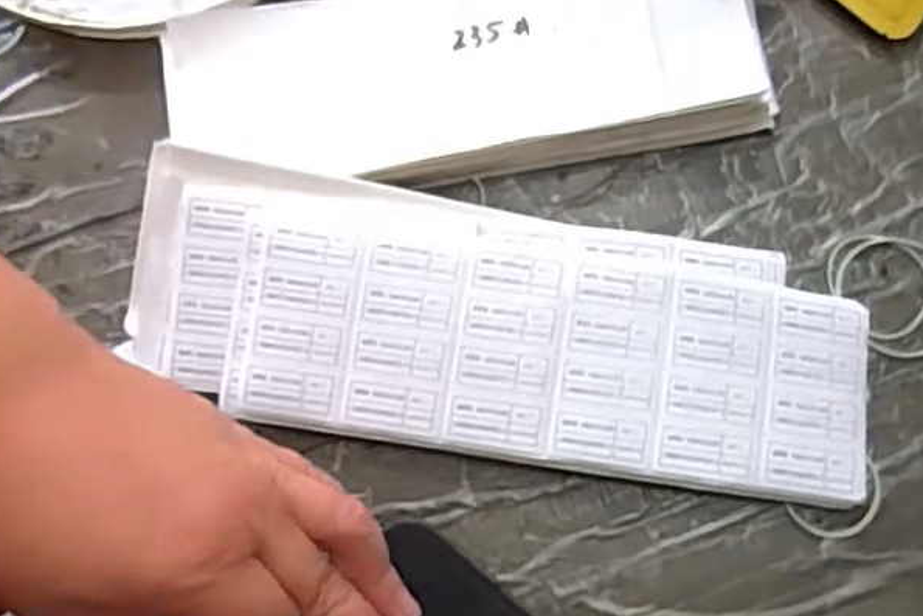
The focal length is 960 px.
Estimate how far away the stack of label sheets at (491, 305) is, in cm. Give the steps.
Edge pixels: (133, 271), (868, 405)
Real size ≈ 31.1 cm
Size in the image = sqrt((868 - 133)^2 + (405 - 271)^2) = 747 px
Depth = focal length * real size / size in the image = 960 * 31.1 / 747 = 40.0 cm
